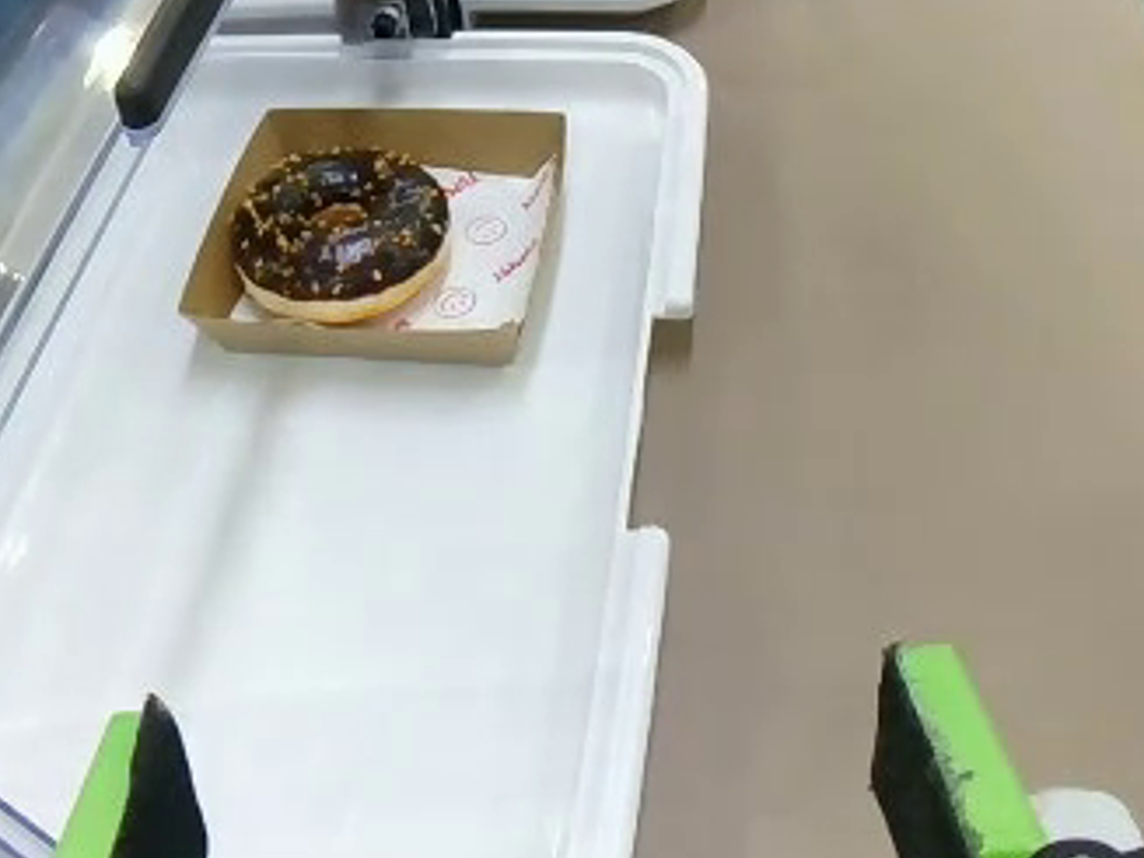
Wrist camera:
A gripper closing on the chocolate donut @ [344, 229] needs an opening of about 0.09 m.
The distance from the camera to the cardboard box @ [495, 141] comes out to 0.56 m.
